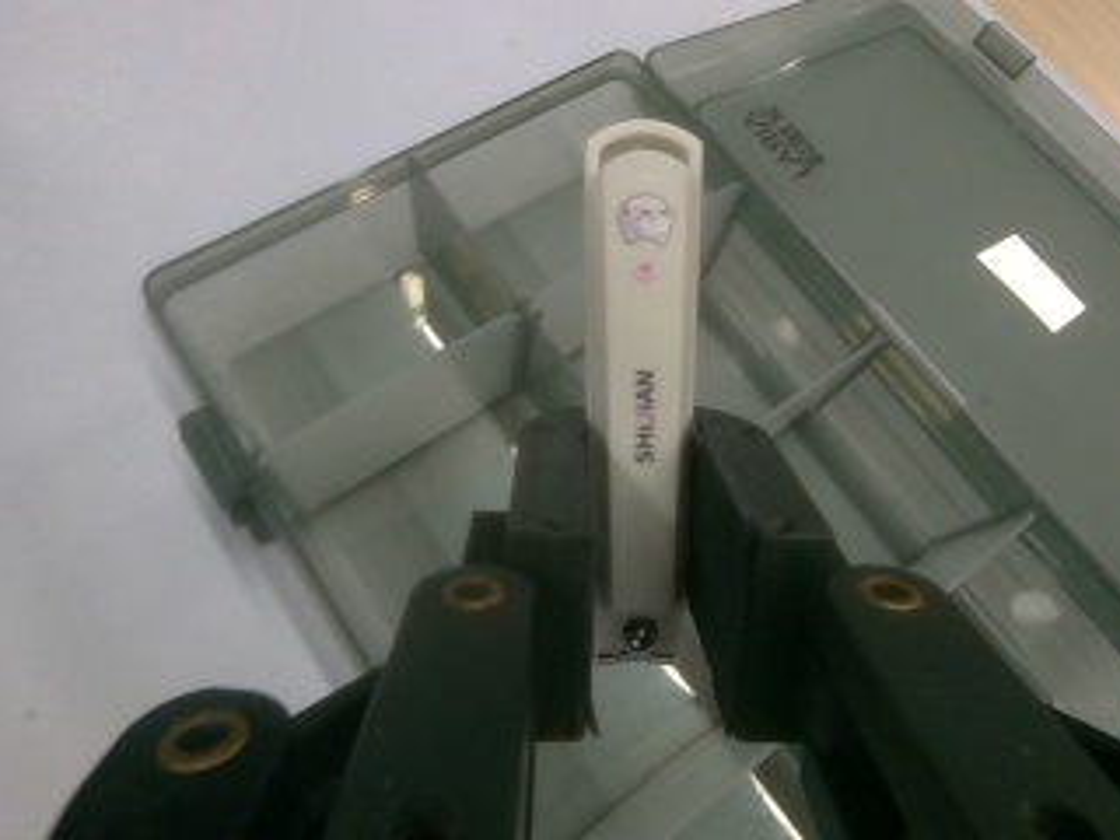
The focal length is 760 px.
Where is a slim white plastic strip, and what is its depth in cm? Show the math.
Position in the image: (642, 148)
Opposite edges: (644, 120), (644, 656)
Size in pixels = 656 - 120 = 536 px
Physical size ≈ 6.3 cm
Distance = focal length · physical size / size in pixels = 760 · 6.3 / 536 = 8.9 cm
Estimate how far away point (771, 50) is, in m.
0.232
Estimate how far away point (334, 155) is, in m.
0.221
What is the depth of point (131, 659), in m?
0.167
